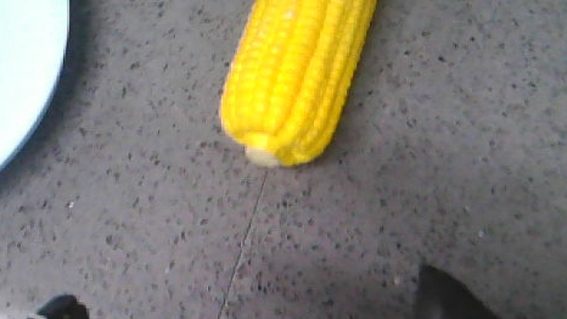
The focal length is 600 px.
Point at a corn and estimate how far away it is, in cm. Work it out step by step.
Position in the image: (295, 60)
Opposite edges: (254, 3), (364, 39)
Span in the image = sqrt((364 - 254)**2 + (39 - 3)**2) = 116 px
Real span ~ 4.8 cm
Depth = focal length * real span / span in the image = 600 * 4.8 / 116 = 24.8 cm
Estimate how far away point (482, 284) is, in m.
0.25
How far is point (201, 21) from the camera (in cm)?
28.8
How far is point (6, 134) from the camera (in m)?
0.27
